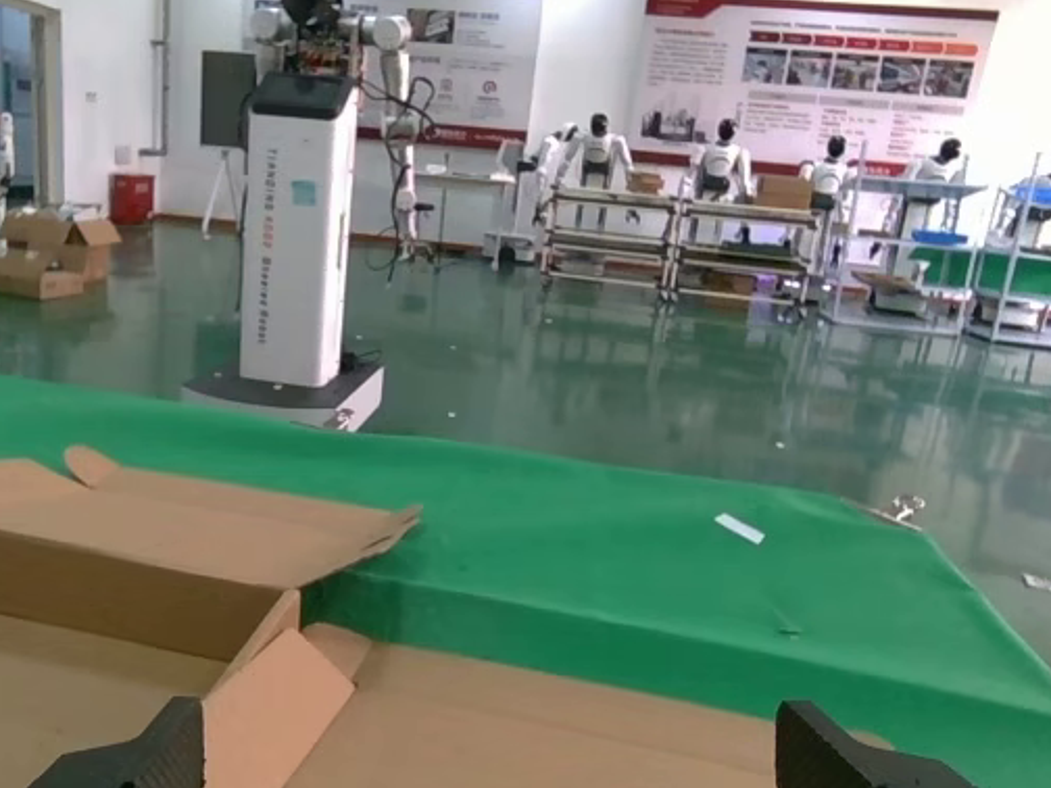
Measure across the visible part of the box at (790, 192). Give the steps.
Physical span ~ 34.5 cm
Edge pixels: (760, 190), (812, 194)
Span in the image = sqrt((812 - 760)**2 + (194 - 190)**2) = 52 px
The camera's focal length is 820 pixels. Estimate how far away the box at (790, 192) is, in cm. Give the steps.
Depth = focal length * physical span / span in the image = 820 * 34.5 / 52 = 544.0 cm
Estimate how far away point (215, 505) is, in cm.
65.0
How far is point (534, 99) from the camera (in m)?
6.46
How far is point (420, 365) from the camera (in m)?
3.93
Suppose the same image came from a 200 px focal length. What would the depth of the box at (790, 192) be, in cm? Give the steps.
Depth = focal length * physical span / span in the image = 200 * 34.5 / 52 = 132.7 cm
